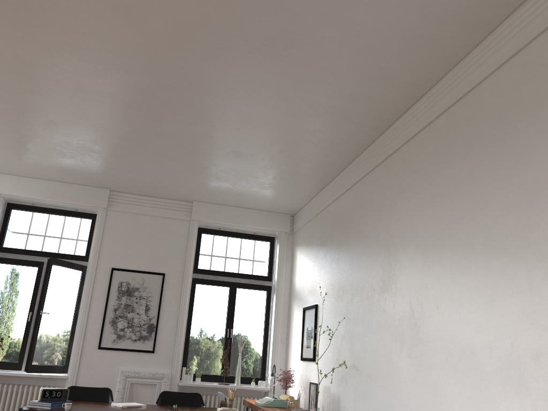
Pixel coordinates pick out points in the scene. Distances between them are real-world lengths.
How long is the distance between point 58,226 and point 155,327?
2.47 meters

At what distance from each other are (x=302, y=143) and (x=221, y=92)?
1428 mm

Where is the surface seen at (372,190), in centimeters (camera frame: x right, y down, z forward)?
(118, -31, 570)

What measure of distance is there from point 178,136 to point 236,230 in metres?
3.27

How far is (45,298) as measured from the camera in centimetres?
741

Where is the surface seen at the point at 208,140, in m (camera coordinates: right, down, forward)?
(-0.83, -0.97, 6.08)

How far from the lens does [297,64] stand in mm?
4390

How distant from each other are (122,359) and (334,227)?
405 cm

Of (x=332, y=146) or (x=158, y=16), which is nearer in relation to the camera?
(x=158, y=16)

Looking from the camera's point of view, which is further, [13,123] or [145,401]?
[145,401]

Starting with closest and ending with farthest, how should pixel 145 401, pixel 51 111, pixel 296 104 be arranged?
pixel 296 104 < pixel 51 111 < pixel 145 401

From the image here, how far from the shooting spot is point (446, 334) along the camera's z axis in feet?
12.7

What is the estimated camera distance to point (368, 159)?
5.87m

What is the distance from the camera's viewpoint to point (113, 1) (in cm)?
376

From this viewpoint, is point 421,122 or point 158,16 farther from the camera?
point 421,122

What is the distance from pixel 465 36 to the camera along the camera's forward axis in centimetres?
387

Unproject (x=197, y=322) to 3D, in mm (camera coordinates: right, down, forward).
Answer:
(-1346, 1890, 8372)

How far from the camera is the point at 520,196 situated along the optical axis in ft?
10.7

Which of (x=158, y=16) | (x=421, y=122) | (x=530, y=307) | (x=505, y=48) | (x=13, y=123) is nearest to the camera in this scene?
(x=530, y=307)

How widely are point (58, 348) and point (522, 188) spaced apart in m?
7.06

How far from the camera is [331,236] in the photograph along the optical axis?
22.5ft

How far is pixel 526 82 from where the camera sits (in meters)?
3.37

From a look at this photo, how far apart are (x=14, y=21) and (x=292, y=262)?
5895 mm
